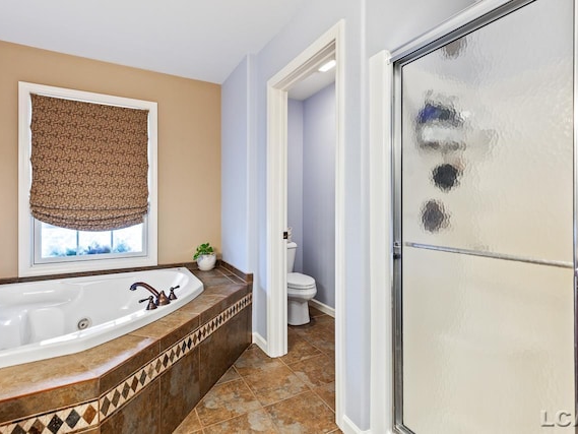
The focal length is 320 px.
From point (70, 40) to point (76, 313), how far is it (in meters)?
2.05

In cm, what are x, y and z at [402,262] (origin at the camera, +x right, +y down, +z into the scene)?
(52, 21, 146)

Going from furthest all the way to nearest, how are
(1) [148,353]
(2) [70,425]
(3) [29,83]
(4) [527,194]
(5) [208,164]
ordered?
(5) [208,164], (3) [29,83], (1) [148,353], (2) [70,425], (4) [527,194]

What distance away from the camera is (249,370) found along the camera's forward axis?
2.30 m

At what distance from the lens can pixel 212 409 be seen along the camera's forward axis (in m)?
1.87

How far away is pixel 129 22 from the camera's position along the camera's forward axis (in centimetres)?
220

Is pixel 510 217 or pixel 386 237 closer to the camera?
pixel 510 217

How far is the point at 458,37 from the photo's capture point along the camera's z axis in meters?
1.20

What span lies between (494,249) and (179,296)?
193cm

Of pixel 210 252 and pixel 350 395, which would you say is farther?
pixel 210 252

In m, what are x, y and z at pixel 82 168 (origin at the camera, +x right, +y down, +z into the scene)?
(-1.74, -0.41, 2.70)

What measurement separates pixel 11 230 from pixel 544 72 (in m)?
3.35

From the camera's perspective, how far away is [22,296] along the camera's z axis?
7.64 feet

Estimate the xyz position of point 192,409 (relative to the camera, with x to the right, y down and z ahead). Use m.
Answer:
(-0.56, 1.11, 1.85)

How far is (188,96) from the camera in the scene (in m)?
3.16

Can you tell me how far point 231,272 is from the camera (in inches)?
116

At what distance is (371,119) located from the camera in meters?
1.50

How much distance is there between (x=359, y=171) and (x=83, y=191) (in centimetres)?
237

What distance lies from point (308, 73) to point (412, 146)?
1061mm

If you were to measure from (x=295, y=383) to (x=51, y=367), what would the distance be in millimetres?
1401

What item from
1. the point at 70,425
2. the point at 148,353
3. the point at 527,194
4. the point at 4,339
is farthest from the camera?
the point at 4,339

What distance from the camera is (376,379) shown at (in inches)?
59.5

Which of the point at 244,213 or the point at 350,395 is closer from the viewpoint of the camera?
the point at 350,395
